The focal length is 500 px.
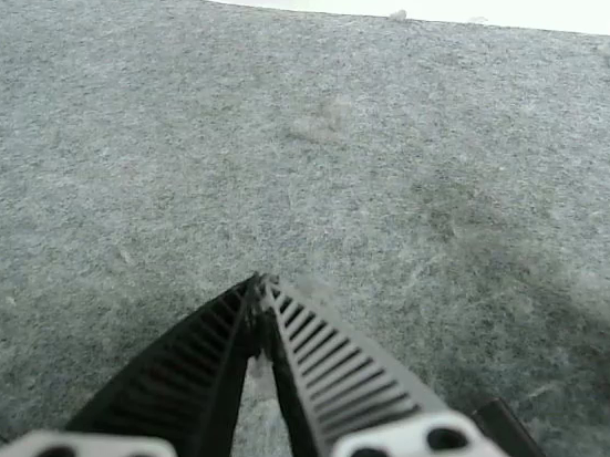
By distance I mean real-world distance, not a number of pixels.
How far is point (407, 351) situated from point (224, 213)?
113mm

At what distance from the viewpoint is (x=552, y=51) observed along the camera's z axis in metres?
0.367

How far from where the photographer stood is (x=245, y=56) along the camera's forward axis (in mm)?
359

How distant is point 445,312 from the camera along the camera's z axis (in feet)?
0.715

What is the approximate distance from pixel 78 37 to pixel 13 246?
210mm

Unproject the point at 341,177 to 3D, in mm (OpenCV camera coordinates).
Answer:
(20, -28, 274)

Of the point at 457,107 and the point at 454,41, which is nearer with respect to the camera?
the point at 457,107

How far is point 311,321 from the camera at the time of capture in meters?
0.110

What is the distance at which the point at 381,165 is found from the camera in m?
0.282

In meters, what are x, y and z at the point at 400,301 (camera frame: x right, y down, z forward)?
(0.042, 0.032, 0.221)

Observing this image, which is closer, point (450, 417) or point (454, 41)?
point (450, 417)

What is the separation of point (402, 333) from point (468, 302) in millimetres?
35

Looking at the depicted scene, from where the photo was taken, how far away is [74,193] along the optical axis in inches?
10.39

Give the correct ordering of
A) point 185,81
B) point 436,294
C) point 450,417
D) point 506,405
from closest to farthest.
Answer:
point 450,417 → point 506,405 → point 436,294 → point 185,81

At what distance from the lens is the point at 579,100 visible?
326 mm

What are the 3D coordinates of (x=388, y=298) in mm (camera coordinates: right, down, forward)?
(37, 31, 222)

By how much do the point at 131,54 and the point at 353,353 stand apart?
33.1cm

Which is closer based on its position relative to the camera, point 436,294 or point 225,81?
point 436,294

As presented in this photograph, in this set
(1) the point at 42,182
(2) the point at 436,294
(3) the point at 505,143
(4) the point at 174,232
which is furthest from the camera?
(3) the point at 505,143

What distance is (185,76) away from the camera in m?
0.341

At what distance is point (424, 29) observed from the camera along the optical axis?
38.7 centimetres

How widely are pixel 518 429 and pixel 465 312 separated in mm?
55

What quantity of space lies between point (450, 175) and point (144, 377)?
0.223 m
